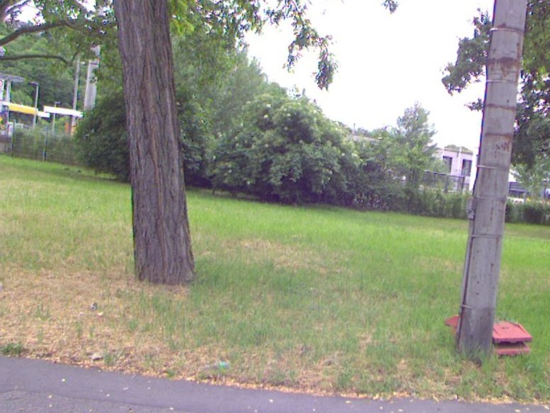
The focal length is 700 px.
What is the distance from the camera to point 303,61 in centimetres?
1158

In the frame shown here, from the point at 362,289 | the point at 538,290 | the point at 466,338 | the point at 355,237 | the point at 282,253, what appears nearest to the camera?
the point at 466,338

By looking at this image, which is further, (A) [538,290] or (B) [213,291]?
(A) [538,290]

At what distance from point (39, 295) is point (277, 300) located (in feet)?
7.26

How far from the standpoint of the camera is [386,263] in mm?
10786

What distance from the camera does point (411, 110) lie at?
71.3 metres

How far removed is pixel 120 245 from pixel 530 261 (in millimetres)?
8038

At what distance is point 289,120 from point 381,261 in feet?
43.4

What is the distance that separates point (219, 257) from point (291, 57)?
370cm

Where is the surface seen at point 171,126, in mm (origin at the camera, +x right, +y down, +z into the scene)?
(-1013, -769, 7123)

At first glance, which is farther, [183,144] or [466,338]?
[183,144]

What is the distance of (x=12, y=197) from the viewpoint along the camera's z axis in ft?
46.0

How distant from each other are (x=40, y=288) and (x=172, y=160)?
169 centimetres

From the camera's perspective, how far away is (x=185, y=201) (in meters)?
7.28

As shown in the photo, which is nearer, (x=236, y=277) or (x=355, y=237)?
(x=236, y=277)

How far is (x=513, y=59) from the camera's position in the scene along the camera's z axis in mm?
5399

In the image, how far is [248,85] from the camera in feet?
182

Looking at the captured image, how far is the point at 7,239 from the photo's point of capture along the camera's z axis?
900 cm

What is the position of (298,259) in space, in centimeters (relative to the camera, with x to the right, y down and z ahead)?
(37, 76, 1037)

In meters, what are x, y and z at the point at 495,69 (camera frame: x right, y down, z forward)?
(1.77, -1.06, 5.49)

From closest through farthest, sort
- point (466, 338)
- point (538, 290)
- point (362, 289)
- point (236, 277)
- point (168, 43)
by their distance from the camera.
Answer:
point (466, 338) < point (168, 43) < point (236, 277) < point (362, 289) < point (538, 290)

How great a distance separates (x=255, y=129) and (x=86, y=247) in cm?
1728

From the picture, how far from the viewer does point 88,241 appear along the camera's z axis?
954cm
